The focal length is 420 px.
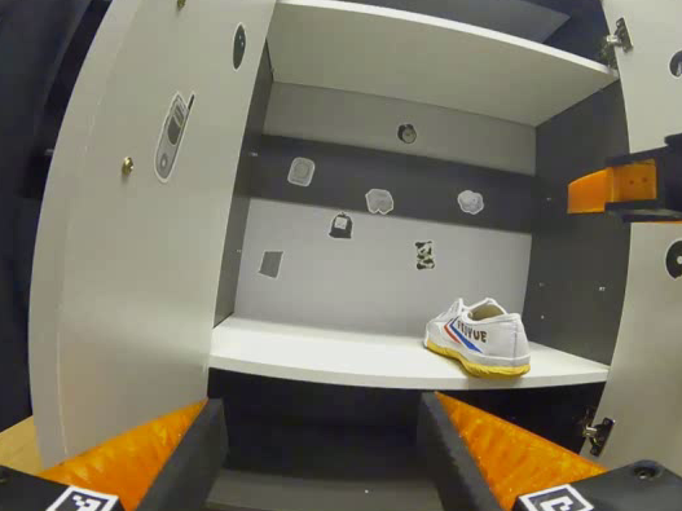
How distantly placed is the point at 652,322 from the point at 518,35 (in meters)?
0.603

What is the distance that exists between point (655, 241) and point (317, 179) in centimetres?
49.4

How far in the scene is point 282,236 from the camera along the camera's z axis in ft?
2.069

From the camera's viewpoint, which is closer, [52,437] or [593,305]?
[52,437]

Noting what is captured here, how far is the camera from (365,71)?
57.7 centimetres

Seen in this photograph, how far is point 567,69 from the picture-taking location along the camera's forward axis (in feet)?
1.544

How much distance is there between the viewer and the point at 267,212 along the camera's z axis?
628 mm

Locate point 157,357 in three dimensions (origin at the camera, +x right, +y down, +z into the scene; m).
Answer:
(-0.109, 0.073, 0.226)

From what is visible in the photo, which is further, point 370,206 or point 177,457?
point 370,206

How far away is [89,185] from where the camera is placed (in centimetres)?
13.3

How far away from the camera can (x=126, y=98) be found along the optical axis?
14.4 cm

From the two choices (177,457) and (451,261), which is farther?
(451,261)

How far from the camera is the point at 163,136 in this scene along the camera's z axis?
192 mm

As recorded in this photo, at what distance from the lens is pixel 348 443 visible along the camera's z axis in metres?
0.571

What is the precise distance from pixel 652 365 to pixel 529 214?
15.40 inches

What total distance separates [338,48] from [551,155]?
1.349 feet

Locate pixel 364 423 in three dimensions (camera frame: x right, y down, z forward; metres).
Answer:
(0.042, 0.325, 0.651)

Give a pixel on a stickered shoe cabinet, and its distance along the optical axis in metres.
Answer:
[401,53], 0.511 metres
